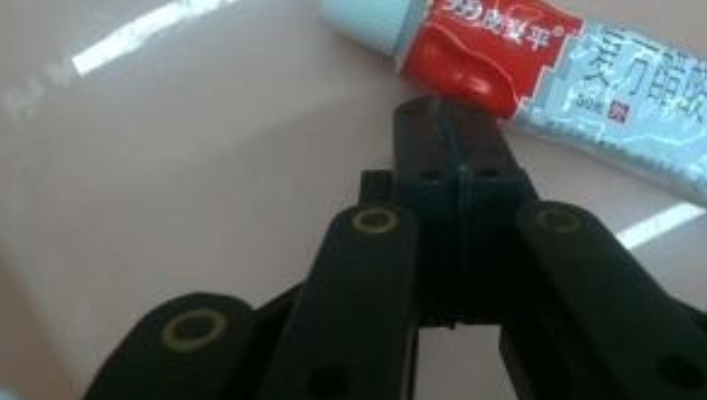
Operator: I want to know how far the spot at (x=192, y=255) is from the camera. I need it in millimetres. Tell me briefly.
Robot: About 118 mm from the camera.
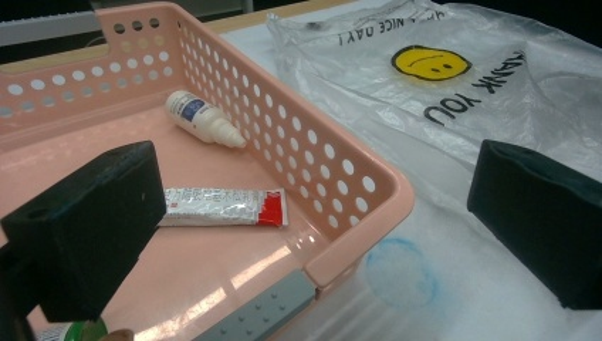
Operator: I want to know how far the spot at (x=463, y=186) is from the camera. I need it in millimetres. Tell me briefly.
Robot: About 247 mm from the camera.
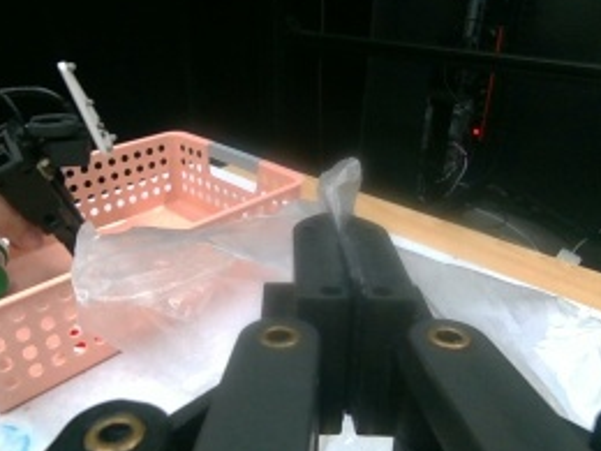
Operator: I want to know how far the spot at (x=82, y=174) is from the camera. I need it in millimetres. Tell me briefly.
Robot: About 496 mm from the camera.
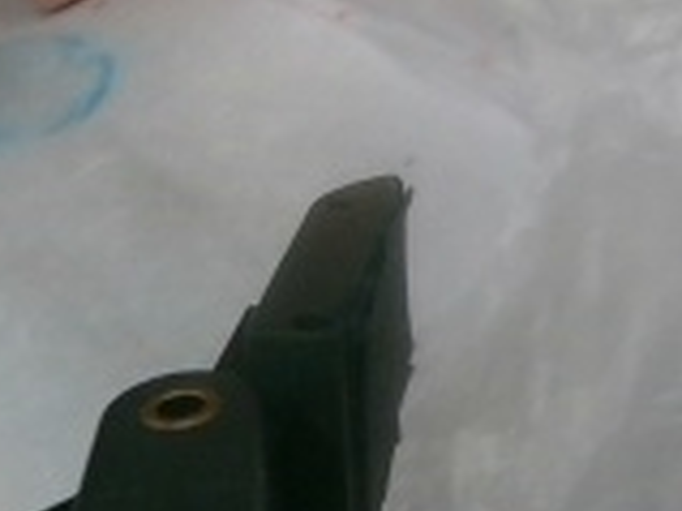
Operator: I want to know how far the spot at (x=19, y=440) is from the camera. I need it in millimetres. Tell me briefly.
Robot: About 185 mm from the camera.
